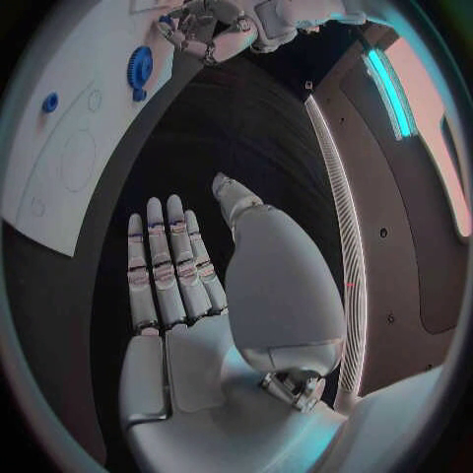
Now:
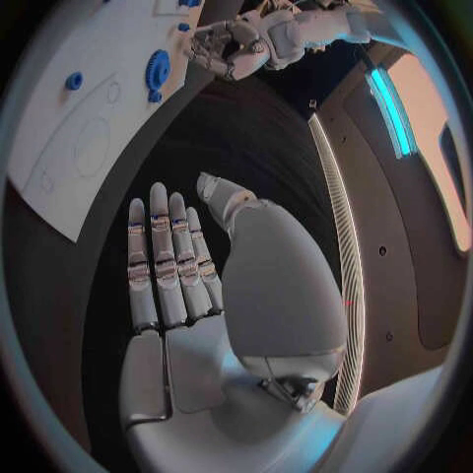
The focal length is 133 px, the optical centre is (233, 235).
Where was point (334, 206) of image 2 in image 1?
[334, 189]
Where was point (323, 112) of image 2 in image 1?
[320, 94]
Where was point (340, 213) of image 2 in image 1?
[340, 195]
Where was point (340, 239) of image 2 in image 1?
[340, 222]
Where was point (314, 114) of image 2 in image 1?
[311, 96]
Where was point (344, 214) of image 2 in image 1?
[344, 196]
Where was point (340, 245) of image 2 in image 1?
[341, 228]
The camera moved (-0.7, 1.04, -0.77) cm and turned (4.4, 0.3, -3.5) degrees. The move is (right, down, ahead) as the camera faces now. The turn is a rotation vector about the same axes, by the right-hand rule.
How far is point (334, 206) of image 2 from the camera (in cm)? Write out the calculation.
Same point in image 1: (334, 189)
Lens distortion: too large to triangulate
Depth by eye: about 151.6 cm
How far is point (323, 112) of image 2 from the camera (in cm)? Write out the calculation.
Same point in image 1: (320, 94)
Lens distortion: too large to triangulate
Depth by eye: about 175.1 cm
